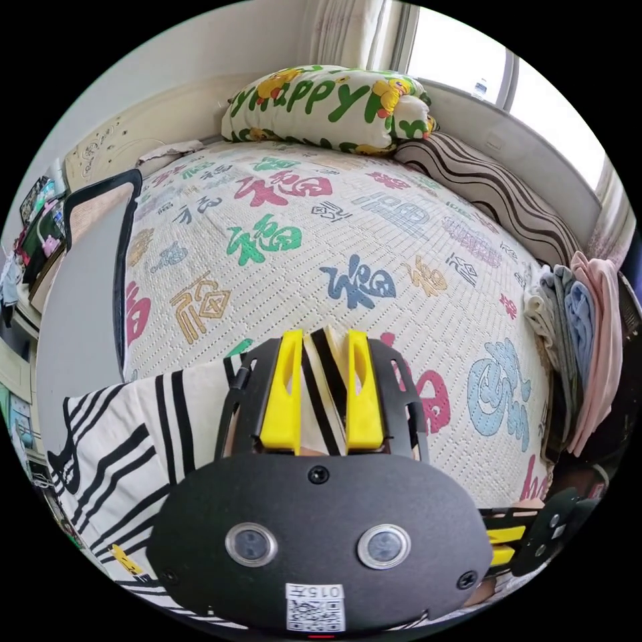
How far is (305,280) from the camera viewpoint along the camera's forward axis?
21.0 cm

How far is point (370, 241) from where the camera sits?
257mm

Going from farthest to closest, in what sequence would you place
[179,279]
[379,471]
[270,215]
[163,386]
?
[270,215] → [179,279] → [163,386] → [379,471]

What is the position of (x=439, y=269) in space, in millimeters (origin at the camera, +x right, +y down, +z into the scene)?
(174, -87, 247)

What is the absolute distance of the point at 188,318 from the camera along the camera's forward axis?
177mm

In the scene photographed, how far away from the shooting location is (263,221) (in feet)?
0.850

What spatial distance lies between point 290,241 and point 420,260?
0.628 ft

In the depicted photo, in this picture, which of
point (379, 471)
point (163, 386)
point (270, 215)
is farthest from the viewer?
point (270, 215)

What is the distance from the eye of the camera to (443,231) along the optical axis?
31.2cm

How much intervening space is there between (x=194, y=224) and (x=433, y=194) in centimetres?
61.9

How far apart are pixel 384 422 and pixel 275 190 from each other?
42.3 cm

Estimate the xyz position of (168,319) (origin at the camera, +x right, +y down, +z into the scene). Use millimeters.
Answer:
(-185, -8, 174)

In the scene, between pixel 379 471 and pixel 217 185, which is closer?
pixel 379 471

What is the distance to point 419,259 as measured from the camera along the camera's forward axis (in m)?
0.252

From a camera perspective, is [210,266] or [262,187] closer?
[210,266]

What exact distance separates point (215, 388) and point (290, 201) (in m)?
0.324

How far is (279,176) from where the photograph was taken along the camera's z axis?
363 mm

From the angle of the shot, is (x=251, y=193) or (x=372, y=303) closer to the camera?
(x=372, y=303)

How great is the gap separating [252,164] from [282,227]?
1.418 ft

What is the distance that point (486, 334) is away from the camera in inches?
7.97

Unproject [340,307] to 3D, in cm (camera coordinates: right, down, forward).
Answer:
(1.5, -2.0, 19.7)

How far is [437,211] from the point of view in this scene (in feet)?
1.174

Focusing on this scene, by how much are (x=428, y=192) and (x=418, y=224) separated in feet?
0.863
